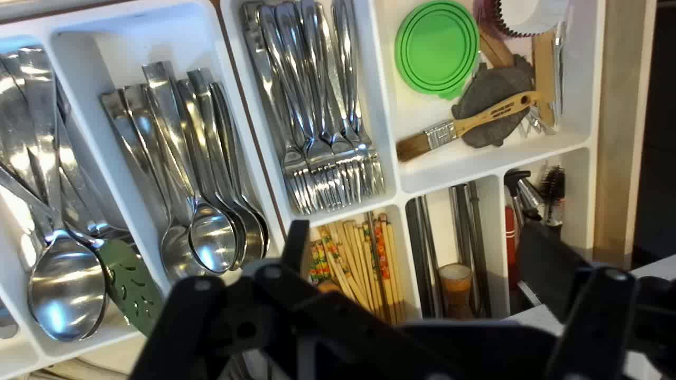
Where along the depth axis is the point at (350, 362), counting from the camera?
78 millimeters
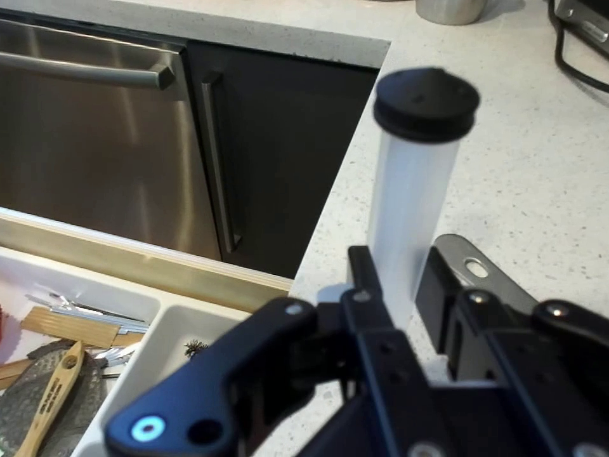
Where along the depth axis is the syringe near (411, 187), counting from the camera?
134 millimeters
